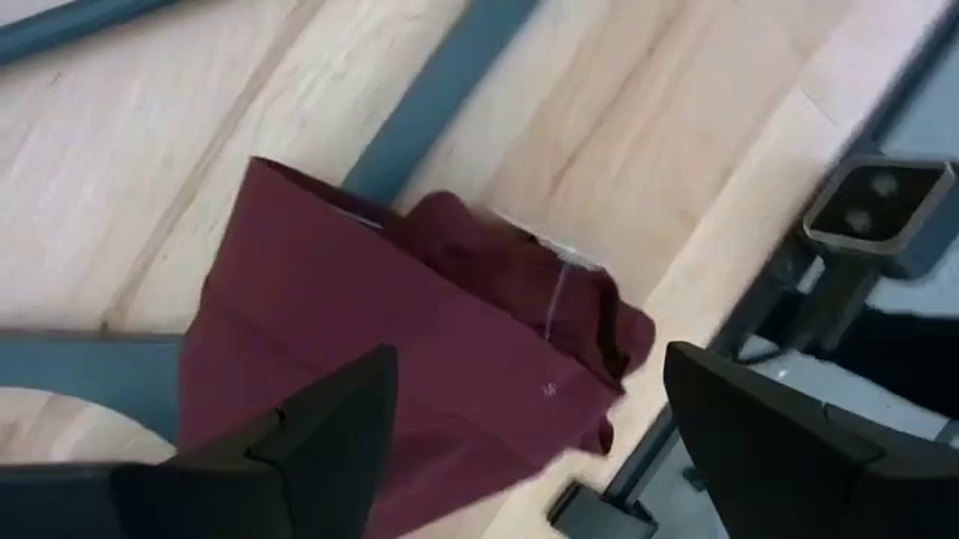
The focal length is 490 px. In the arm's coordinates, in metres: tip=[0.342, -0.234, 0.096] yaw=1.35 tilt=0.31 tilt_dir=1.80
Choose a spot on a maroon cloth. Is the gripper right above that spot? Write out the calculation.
Maroon cloth: pixel (327, 286)
Spot straight below the gripper: (484, 314)
Error right in the image ~ -0.044 m
Error up in the image ~ 0.010 m
Image right, in the arm's axes = (cos(yaw), sin(yaw)) = (cos(1.35), sin(1.35)) = (0.219, 0.976)
Image up, in the arm's axes = (-sin(yaw), cos(yaw)) = (-0.976, 0.219)
Move = error right * image right + error up * image up = -0.044 * (0.219, 0.976) + 0.010 * (-0.976, 0.219) = (-0.019, -0.041) m
Target = tip + move = (0.342, -0.234) + (-0.019, -0.041) = (0.323, -0.275) m
Length of the move = sqrt((-0.019)**2 + (-0.041)**2) = 0.045 m
Lined up (within 0.02 m)? 0.045 >= 0.02, so no
